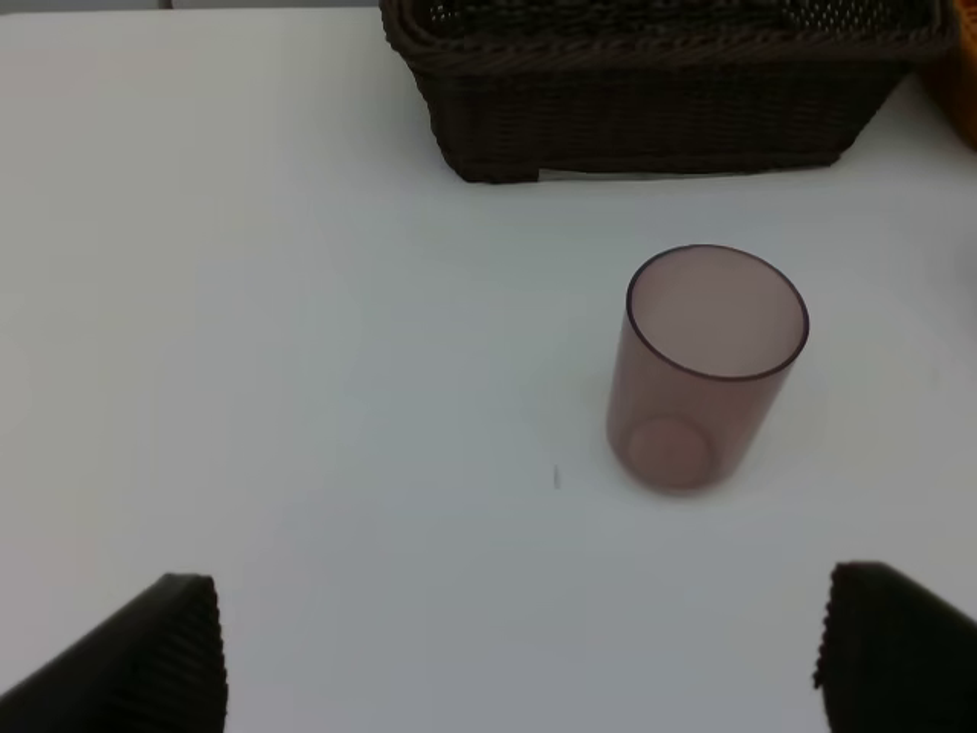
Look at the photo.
Input: Give me the side offset to the dark brown basket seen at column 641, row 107, measured from the fingertips.
Output: right 7.6 cm
Input: Up or down, and how much, to bring the fingers in line with the dark brown basket in the wrist camera picture?
Output: up 1.2 cm
Input: Robot self-check: advance 25 cm in gripper direction; still short of the dark brown basket?
Output: yes
